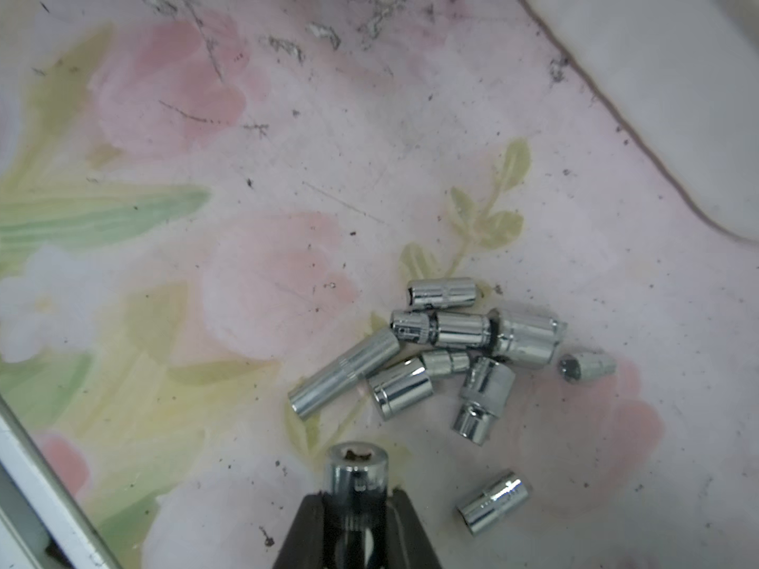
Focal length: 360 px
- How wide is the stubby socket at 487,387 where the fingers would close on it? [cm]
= 1.6
